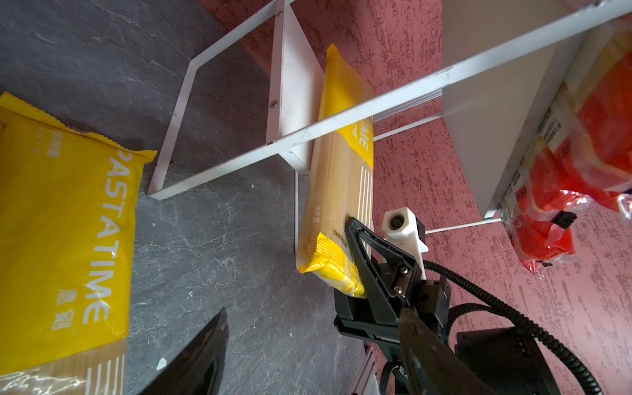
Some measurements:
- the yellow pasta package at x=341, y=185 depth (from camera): 19.4 cm.
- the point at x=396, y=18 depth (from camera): 48.0 cm.
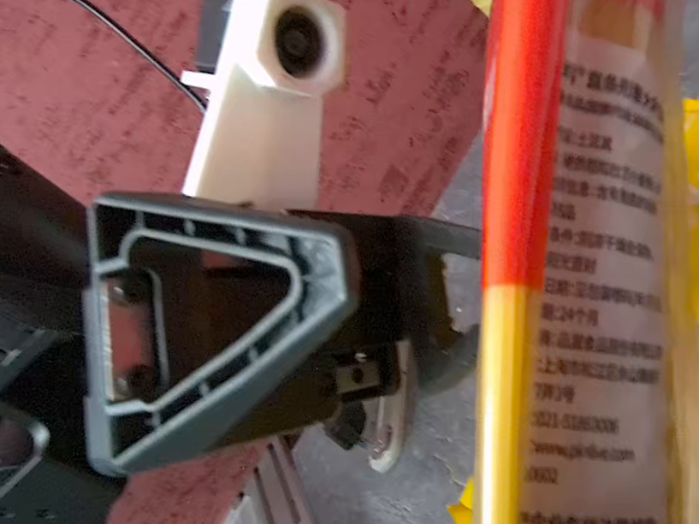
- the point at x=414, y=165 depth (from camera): 71.0 cm.
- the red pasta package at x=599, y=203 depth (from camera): 8.8 cm.
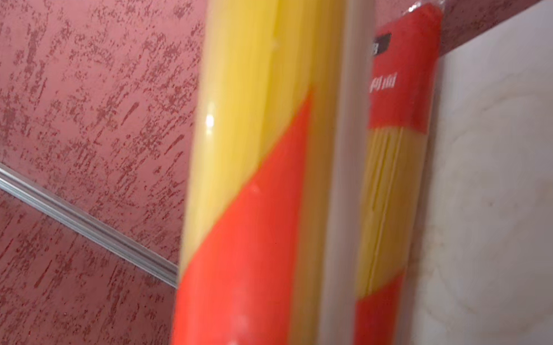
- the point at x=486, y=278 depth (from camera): 16.6 cm.
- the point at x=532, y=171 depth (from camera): 17.6 cm.
